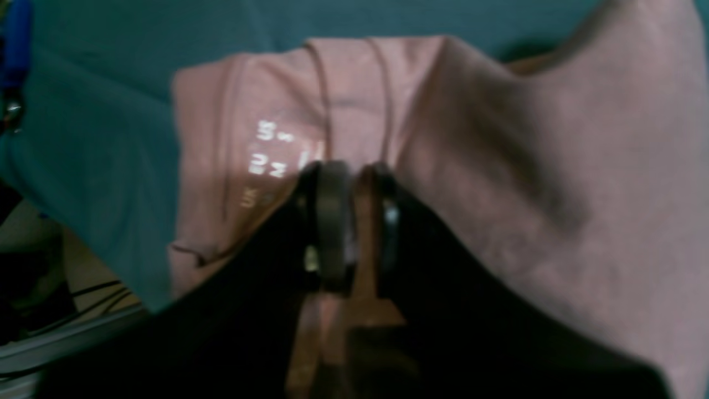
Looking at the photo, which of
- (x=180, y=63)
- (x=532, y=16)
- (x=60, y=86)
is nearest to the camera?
(x=532, y=16)

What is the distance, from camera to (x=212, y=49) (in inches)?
7.58

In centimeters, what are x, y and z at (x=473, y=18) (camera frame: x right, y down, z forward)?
(4.7, -7.2, 11.9)

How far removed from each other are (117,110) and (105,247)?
0.409 ft

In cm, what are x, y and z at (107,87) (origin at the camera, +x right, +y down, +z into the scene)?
(-21.3, -9.6, 25.9)

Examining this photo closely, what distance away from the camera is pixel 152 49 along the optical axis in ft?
0.741

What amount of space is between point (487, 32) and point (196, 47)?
0.180m

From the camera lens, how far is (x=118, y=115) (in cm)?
25.2

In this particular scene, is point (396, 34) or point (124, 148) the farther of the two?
point (124, 148)

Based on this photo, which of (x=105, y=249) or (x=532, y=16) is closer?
(x=532, y=16)

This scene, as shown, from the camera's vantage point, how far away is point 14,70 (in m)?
0.351

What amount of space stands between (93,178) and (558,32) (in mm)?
359

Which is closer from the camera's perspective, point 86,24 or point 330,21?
point 330,21

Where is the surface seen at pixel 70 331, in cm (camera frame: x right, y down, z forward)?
(-28.3, 13.0, 29.7)

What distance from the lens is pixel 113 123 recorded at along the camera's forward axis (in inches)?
10.10

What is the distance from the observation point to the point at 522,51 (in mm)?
112

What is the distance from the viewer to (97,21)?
0.265 metres

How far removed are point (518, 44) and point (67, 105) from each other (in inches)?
15.53

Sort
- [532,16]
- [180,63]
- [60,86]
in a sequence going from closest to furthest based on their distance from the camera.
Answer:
[532,16], [180,63], [60,86]

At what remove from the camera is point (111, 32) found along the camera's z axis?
253 mm

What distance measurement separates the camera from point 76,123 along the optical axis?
290 mm

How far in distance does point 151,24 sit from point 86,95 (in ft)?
0.378

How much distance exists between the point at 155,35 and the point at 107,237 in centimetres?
18.1
